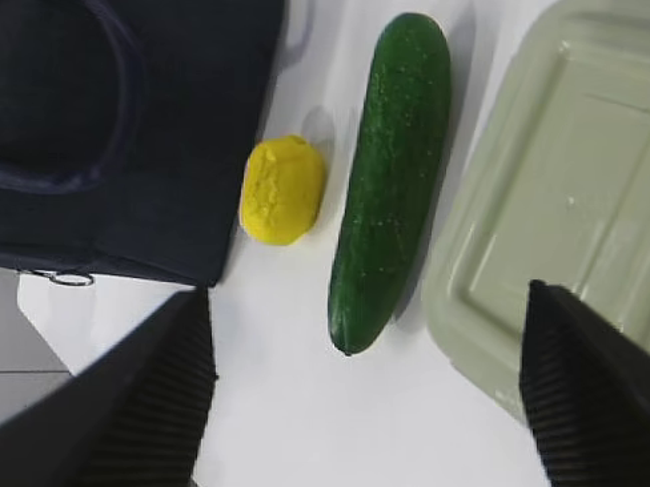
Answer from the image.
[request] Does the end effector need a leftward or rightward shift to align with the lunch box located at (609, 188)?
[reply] Hmm, right.
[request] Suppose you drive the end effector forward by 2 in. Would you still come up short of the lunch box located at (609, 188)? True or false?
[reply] True.
